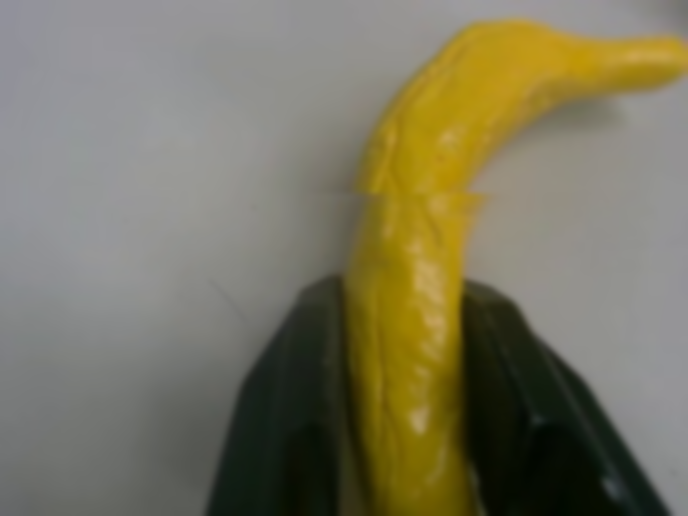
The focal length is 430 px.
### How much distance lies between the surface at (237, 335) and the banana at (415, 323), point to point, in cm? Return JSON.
{"answer_cm": 4.9}

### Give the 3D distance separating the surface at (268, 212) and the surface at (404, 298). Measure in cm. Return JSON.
{"answer_cm": 5.3}

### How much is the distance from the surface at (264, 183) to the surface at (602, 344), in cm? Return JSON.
{"answer_cm": 9.3}

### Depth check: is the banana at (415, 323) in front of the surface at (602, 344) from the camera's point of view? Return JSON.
{"answer": true}

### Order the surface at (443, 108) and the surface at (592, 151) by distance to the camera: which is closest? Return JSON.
{"answer": "surface at (443, 108)"}

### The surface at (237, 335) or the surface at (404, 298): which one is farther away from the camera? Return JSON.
{"answer": "surface at (237, 335)"}

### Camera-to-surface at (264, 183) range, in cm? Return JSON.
{"answer_cm": 11.5}

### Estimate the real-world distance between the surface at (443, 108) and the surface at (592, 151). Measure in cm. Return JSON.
{"answer_cm": 5.3}

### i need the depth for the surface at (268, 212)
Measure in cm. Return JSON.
{"answer_cm": 11.2}

